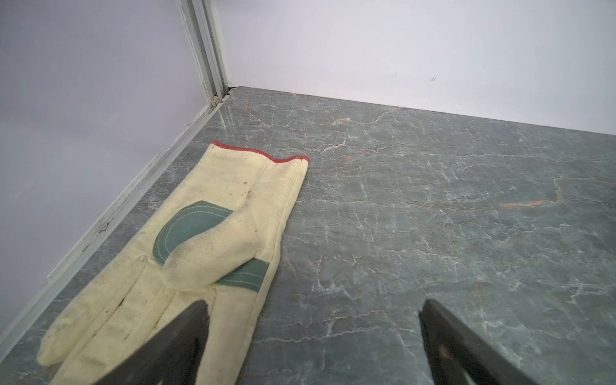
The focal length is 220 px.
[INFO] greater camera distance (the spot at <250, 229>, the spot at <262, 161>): The spot at <262, 161>
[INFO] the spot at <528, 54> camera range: 33.1 centimeters
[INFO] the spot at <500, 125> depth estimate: 36.3 centimeters
